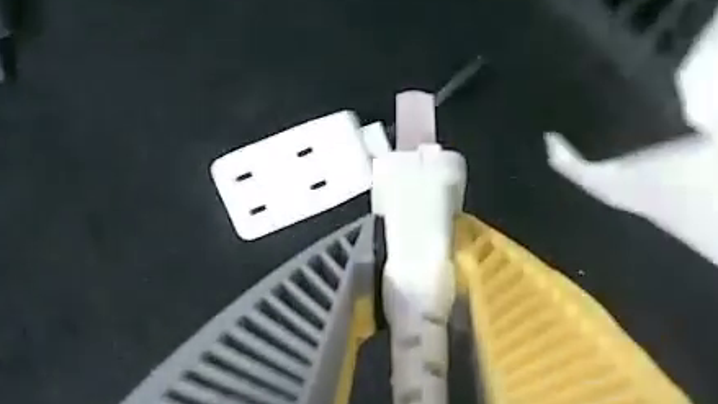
Who is nearer to the camera, the white plug or the white socket block?
Answer:
The white plug is nearer.
Does the white socket block measure less than 10 millimeters from side to side? Return a boolean.
Answer:
False
What's the real length of the white socket block, longest dimension?
Answer:
Around 52 millimeters, longest side.
